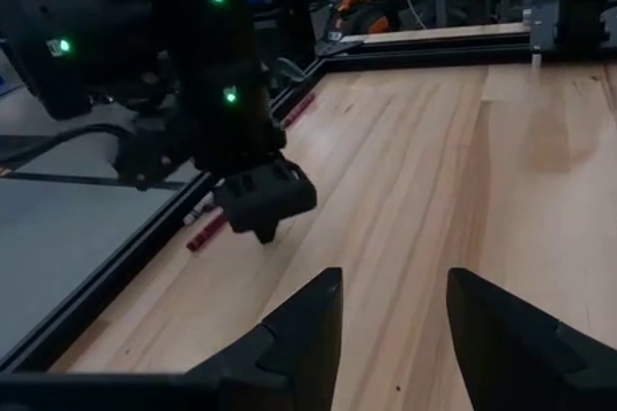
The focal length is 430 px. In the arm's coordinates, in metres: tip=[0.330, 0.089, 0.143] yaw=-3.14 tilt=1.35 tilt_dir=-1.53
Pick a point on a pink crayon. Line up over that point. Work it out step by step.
Pink crayon: pixel (211, 231)
Spot straight below the gripper: below the picture
Error right in the picture ≈ -0.172 m
Error up in the picture ≈ 0.240 m
Picture right, in the arm's axes = (cos(yaw), sin(yaw)) = (cos(-3.14), sin(-3.14)) = (-1.000, -0.002)
Picture up, in the arm's axes = (-sin(yaw), cos(yaw)) = (0.002, -1.000)
Move = error right * picture right + error up * picture up = -0.172 * (-1.000, -0.002) + 0.240 * (0.002, -1.000) = (0.172, -0.240) m
Goal = tip + move = (0.330, 0.089) + (0.172, -0.240) = (0.502, -0.151) m
Distance to move = sqrt(0.172^2 + (-0.240)^2) = 0.295 m
Lined up before the move (within 0.02 m)? 0.295 >= 0.02, so no
